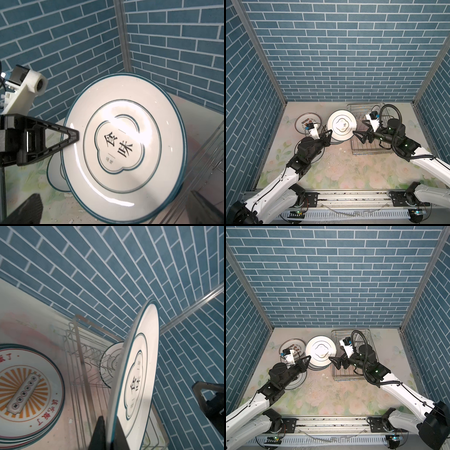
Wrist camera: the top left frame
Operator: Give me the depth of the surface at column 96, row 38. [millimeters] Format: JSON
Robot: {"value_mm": 708}
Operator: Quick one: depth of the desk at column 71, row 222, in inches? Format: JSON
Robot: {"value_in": 14.2}
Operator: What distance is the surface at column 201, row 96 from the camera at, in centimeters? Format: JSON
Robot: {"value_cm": 58.7}
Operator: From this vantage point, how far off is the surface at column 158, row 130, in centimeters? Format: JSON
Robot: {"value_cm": 17.6}
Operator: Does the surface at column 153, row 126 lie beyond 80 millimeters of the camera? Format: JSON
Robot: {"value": true}
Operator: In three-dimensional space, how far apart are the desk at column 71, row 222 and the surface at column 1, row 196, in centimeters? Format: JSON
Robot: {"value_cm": 25.5}
